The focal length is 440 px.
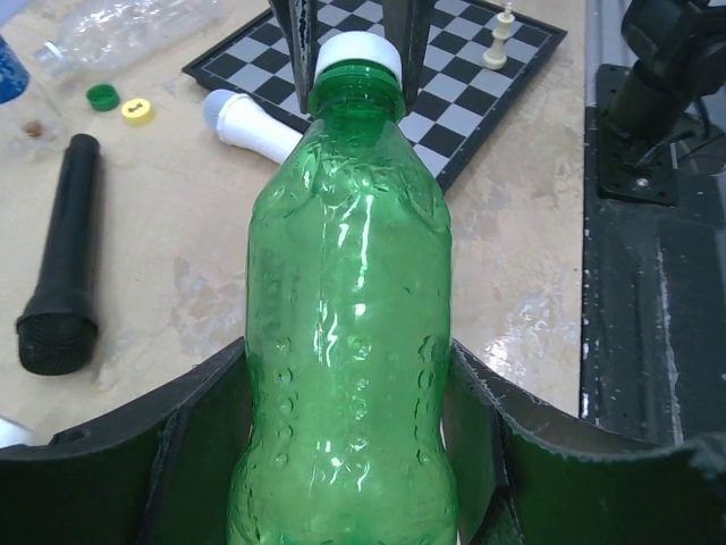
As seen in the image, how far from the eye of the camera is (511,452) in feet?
0.242

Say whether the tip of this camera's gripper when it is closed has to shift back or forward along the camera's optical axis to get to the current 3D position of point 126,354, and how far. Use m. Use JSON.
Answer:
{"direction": "forward", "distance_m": 0.184}

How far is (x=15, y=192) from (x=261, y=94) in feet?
0.817

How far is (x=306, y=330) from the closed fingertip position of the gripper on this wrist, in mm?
46

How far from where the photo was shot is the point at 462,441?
0.351ft

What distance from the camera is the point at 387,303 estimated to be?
106mm

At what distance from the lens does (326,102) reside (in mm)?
138

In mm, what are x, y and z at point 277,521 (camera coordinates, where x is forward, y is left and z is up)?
(95, 20, -53)

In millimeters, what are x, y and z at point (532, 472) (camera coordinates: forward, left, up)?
(63, -23, -28)

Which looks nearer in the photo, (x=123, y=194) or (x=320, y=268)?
(x=320, y=268)

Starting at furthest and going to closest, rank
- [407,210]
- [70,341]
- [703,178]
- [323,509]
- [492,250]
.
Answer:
[703,178] → [492,250] → [70,341] → [407,210] → [323,509]

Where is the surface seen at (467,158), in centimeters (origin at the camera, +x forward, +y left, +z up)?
(41.5, -9.2, 11.1)

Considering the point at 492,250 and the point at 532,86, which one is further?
the point at 532,86

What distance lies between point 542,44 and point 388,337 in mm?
532

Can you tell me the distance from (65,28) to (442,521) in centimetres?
57.9

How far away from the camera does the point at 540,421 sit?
0.081 meters

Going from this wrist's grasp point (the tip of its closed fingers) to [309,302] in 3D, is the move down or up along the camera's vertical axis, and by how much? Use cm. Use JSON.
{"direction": "up", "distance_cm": 1.8}

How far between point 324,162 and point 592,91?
49.7cm

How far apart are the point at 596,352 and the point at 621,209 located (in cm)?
15.2

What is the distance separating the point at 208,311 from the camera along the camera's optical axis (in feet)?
1.153

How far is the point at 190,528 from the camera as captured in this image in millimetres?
88

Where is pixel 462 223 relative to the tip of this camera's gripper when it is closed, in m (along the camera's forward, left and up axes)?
(0.252, -0.091, 0.072)

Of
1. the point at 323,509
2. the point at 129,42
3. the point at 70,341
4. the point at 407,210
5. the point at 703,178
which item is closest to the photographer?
the point at 323,509

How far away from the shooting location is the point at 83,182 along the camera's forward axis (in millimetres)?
384

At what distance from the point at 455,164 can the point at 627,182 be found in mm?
165

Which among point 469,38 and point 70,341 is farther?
point 469,38

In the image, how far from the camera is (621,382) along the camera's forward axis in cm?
32.5
